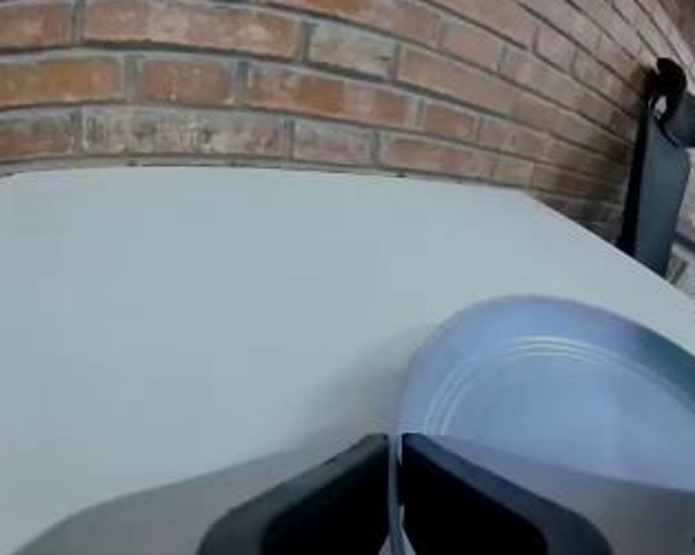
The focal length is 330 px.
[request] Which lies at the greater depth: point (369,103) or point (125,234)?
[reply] point (369,103)
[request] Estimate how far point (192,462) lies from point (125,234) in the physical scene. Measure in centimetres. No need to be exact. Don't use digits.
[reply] nineteen centimetres
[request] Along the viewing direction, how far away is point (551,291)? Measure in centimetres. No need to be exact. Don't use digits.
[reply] twenty-eight centimetres
